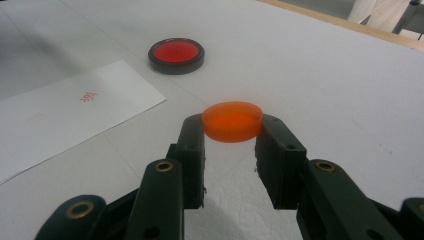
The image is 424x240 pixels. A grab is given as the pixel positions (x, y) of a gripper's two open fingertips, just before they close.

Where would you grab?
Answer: [[140, 60], [212, 55]]

